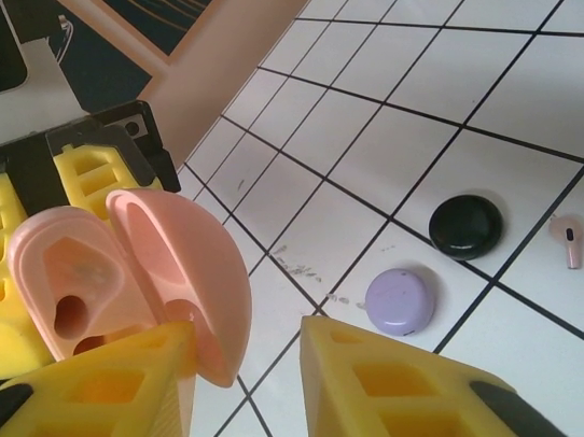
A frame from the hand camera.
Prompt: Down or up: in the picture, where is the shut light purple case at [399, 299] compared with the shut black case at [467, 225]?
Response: Down

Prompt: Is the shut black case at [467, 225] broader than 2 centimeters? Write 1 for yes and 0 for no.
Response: 1

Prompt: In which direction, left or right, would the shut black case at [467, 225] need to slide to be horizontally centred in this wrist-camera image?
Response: Left

